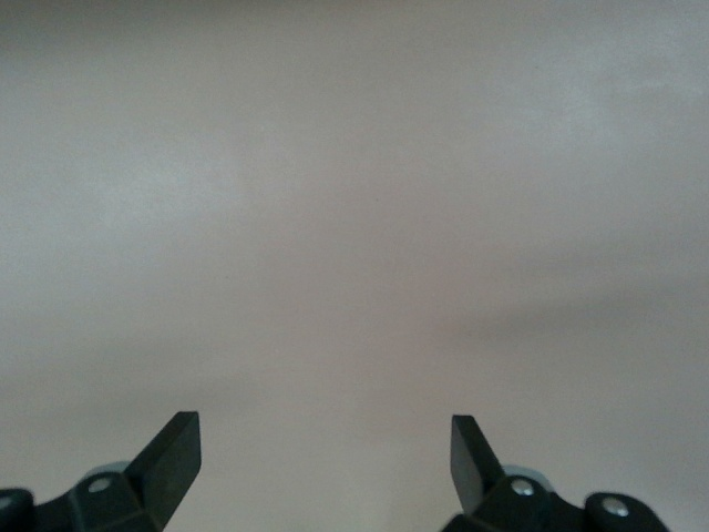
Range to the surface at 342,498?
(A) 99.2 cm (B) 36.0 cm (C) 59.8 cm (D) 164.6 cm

C

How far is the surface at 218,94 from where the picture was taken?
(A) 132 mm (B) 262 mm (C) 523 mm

C

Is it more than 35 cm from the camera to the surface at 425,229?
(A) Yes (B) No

A

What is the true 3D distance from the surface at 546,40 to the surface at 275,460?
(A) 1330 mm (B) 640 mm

B

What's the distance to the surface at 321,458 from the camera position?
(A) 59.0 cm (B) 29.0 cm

A

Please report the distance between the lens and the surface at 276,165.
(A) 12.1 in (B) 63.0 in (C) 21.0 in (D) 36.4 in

C

